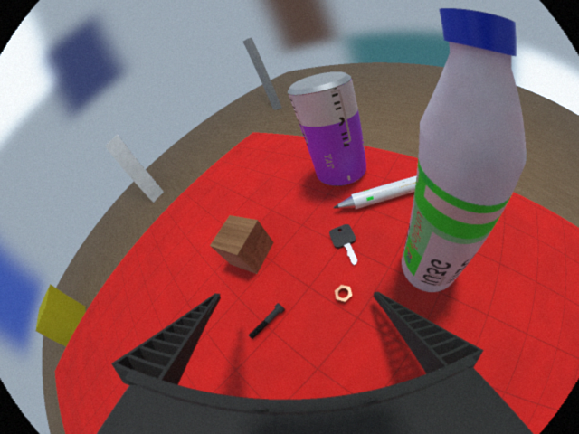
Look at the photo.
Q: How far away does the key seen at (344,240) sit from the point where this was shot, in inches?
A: Depth: 7.4 in.
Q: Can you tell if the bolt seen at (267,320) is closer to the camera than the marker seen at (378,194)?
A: Yes
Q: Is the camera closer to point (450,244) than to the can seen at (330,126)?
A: Yes
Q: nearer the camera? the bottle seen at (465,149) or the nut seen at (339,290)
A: Pretty sure it's the bottle.
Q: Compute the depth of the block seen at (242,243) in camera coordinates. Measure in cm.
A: About 17.9 cm.
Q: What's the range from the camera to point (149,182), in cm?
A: Roughly 200.0 cm.
